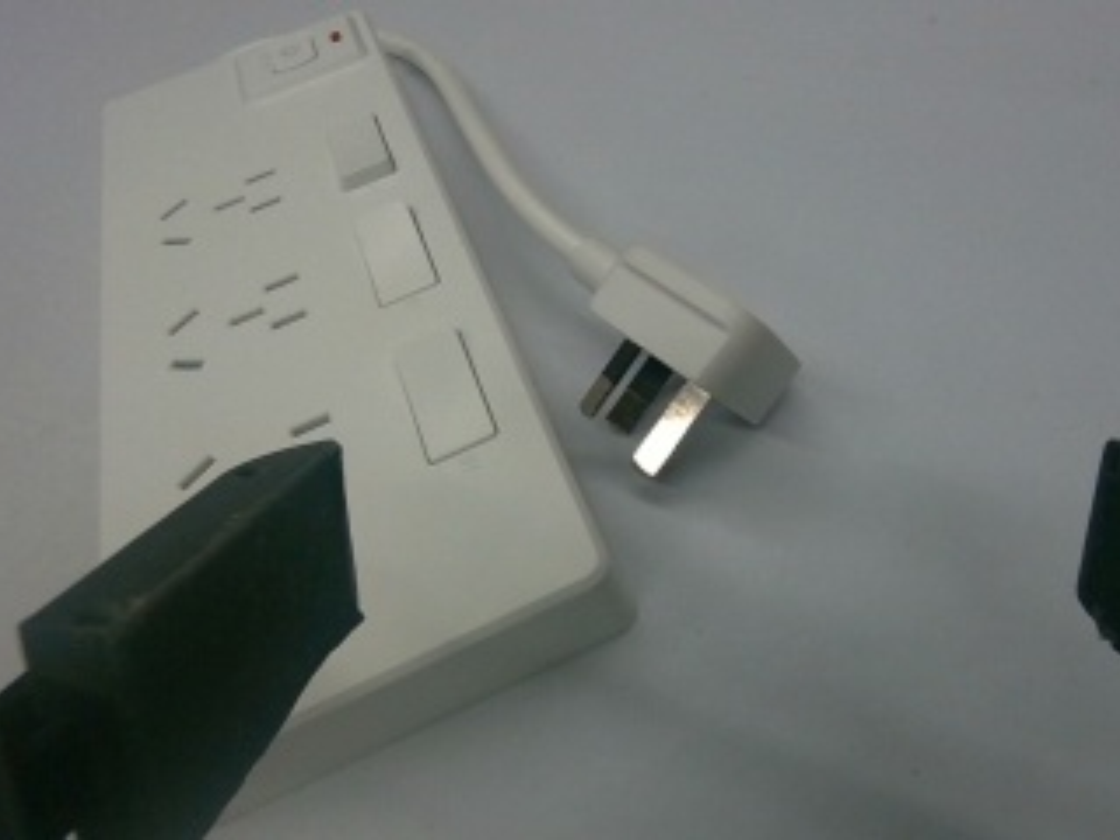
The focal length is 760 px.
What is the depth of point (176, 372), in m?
0.164
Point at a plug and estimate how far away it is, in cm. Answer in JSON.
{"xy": [698, 341], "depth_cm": 13.7}
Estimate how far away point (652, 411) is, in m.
0.169
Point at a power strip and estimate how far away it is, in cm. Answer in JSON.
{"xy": [306, 327], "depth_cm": 16.5}
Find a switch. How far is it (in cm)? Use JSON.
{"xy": [393, 250], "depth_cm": 17.3}
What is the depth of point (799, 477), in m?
0.155
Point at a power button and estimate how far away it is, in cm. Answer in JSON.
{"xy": [292, 54], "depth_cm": 22.6}
